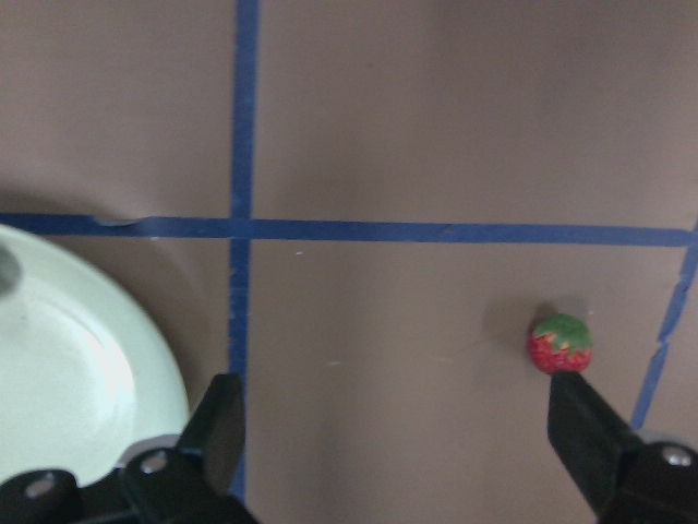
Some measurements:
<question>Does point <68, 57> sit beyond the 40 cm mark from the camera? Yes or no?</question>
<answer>no</answer>
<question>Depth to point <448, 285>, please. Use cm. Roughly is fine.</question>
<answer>26 cm</answer>
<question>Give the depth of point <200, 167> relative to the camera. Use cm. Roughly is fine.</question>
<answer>22 cm</answer>
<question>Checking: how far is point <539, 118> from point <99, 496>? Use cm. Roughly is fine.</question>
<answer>22 cm</answer>
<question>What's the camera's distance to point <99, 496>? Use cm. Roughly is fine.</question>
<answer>10 cm</answer>
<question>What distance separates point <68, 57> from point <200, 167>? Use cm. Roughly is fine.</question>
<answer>7 cm</answer>
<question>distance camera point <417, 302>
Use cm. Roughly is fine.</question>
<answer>26 cm</answer>
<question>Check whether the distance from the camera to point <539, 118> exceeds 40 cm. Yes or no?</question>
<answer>no</answer>
